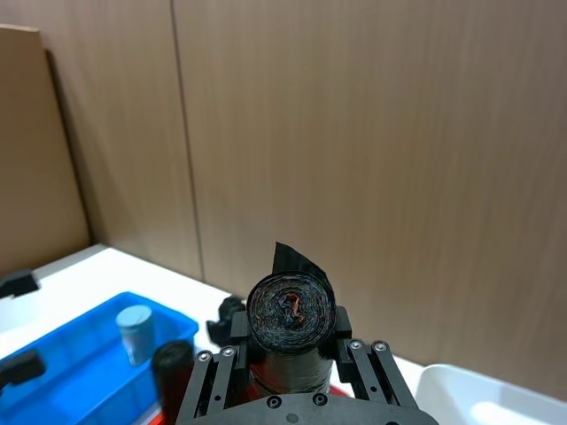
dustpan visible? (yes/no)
no
